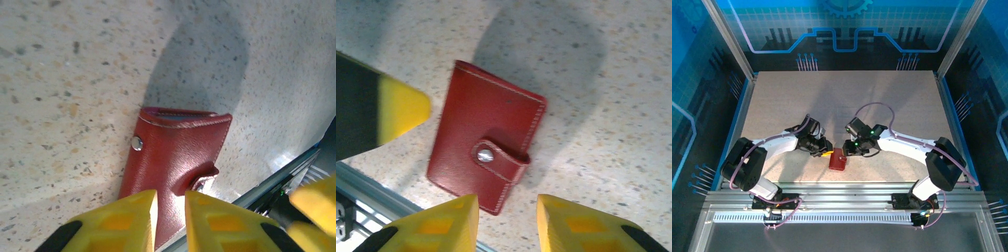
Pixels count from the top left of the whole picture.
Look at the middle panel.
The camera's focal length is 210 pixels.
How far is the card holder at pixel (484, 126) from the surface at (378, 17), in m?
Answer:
~0.149 m
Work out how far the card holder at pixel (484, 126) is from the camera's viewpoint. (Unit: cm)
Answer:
~14.3 cm
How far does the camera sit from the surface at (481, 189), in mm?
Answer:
~161 mm
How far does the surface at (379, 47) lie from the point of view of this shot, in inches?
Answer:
~7.7 in
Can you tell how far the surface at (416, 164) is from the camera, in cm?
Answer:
~21.1 cm
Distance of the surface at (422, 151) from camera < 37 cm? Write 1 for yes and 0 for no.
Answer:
1
